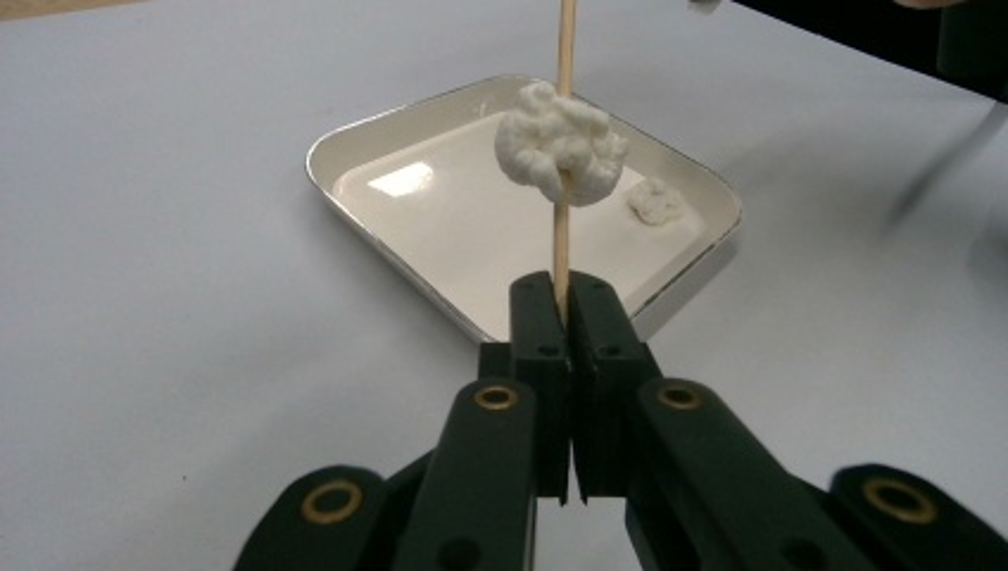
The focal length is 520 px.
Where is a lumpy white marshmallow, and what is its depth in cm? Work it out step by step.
Pixel: (555, 136)
Endpoints: (540, 187), (584, 103)
Span in pixels = sqrt((584 - 540)**2 + (187 - 103)**2) = 95 px
Actual span ~ 1.9 cm
Distance from the camera = focal length * actual span / span in pixels = 520 * 1.9 / 95 = 10.4 cm
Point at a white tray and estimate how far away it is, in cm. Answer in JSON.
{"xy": [405, 170], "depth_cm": 23.7}
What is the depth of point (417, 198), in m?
0.225
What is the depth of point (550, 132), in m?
0.103
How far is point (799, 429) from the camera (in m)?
0.171
